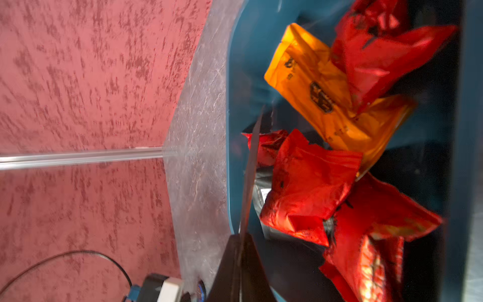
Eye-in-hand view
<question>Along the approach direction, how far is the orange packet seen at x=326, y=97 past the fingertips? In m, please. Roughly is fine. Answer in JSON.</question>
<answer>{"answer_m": 0.07}</answer>
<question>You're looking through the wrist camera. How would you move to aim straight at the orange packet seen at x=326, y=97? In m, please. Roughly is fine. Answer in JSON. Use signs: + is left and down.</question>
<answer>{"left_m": -0.07, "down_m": -0.06}</answer>
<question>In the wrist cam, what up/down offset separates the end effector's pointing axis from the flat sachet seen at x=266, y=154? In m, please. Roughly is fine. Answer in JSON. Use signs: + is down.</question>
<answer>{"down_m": -0.01}</answer>
